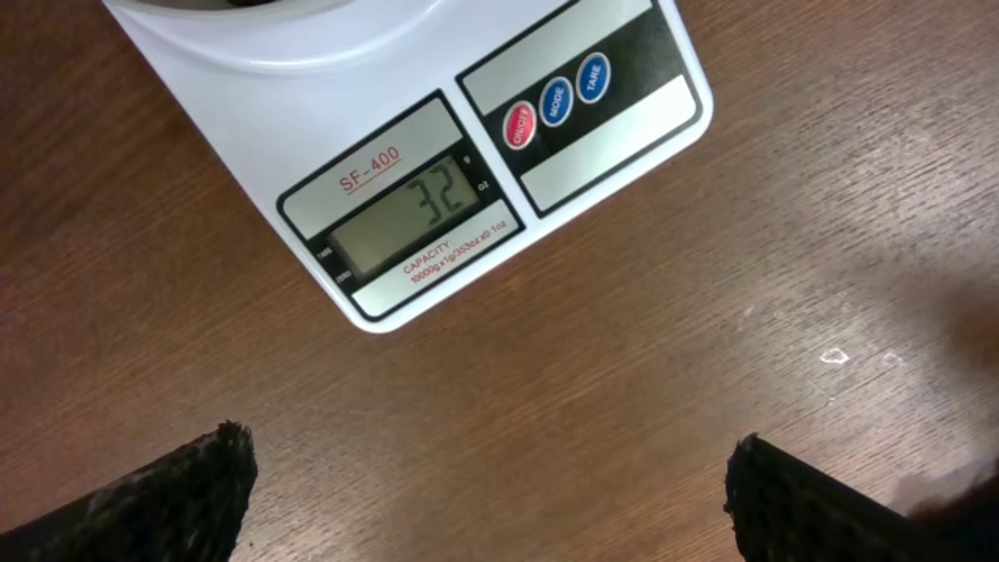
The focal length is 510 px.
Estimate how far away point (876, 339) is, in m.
0.219
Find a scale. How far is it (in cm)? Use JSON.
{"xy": [422, 125], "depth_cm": 16.8}
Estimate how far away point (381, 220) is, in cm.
17.7
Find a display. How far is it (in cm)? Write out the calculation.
Pixel: (434, 197)
Edge pixels: (344, 257), (466, 178)
Size in pixels = √((466 - 344)² + (257 - 178)²) = 145 px
True size ≈ 5.1 cm
Distance from the camera = focal length × true size / size in pixels = 510 × 5.1 / 145 = 17.9 cm
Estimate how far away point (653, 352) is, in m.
0.215
